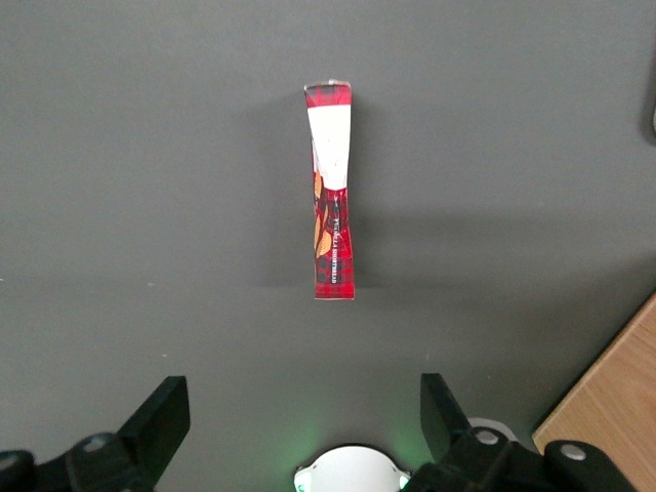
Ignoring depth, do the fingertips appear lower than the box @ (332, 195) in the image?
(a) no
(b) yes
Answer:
(b)
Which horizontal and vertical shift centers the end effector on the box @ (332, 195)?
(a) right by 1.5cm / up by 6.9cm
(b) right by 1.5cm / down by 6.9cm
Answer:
(a)
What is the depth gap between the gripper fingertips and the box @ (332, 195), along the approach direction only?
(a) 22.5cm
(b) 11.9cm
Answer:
(a)
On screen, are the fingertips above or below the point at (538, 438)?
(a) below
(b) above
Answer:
(b)
